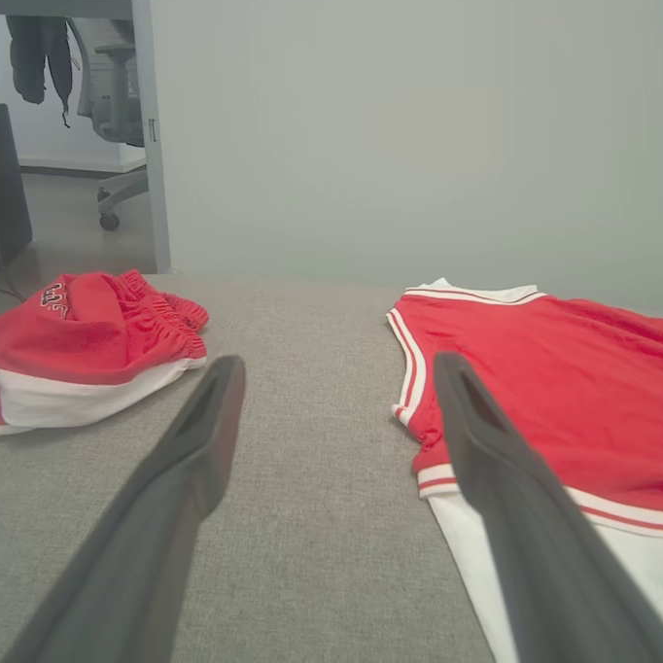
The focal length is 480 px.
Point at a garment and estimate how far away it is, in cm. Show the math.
Location: (98, 340)
Endpoints: (10, 311), (75, 426)
Size in the image = √((75 - 10)² + (426 - 311)²) = 132 px
True size ≈ 8.4 cm
Distance = focal length × true size / size in the image = 480 × 8.4 / 132 = 30.5 cm
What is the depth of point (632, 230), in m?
0.83
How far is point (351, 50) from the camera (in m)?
0.73
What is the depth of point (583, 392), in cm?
35.7
